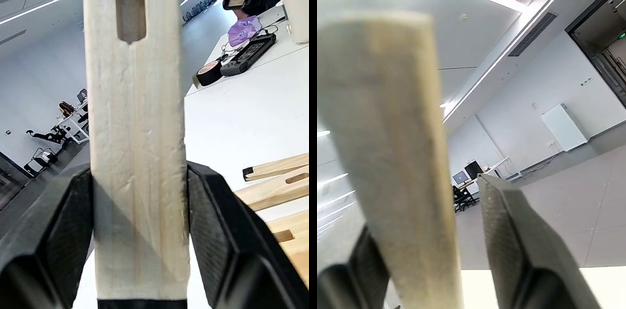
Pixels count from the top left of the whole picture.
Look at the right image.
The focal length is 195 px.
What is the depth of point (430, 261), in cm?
6.8
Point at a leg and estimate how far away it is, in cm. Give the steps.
Position in the image: (386, 161)
Opposite edges: (354, 13), (381, 257)
Span in pixels = √((381 − 354)² + (257 − 13)²) = 245 px
Physical span ≈ 6.9 cm
Distance = focal length × physical span / span in pixels = 195 × 6.9 / 245 = 5.5 cm
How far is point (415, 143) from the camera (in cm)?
5.3
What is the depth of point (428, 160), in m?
0.056
